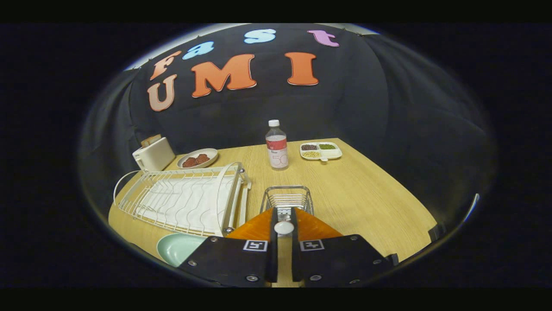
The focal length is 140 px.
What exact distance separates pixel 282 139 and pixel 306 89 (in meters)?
0.409

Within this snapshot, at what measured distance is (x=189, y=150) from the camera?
2.277 ft

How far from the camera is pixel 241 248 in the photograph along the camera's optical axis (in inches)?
2.61

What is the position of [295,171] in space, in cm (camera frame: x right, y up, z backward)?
(4.8, -3.7, -44.6)

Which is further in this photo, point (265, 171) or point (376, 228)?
point (265, 171)

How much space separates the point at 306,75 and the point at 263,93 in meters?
0.244

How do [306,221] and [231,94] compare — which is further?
[231,94]

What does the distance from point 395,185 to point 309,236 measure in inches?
15.98

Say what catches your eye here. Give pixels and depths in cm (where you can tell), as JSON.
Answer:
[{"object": "divided tray", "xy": [321, 151], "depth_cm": 52.6}, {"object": "bottle", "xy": [276, 147], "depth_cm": 40.4}, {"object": "pale green plate", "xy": [177, 248]}, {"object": "wooden table", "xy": [345, 190], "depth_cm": 34.6}, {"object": "spoon", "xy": [283, 227]}, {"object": "white dish rack", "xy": [181, 198], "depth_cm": 31.7}]

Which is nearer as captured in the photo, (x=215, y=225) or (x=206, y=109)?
(x=215, y=225)

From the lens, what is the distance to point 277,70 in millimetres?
559

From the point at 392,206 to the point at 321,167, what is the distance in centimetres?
26.8

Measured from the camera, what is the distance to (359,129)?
70.3 cm

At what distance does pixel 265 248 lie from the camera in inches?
2.69

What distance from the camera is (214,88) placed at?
576mm

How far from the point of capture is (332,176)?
40.3cm

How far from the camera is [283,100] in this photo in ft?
2.018

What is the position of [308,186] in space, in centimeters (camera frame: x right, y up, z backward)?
(7.6, -8.0, -37.5)
